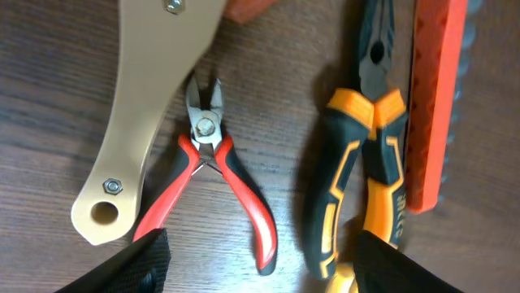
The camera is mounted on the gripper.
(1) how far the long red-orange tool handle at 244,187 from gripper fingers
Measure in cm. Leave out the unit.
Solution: 3.6
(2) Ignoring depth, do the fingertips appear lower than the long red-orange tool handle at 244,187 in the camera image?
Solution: yes
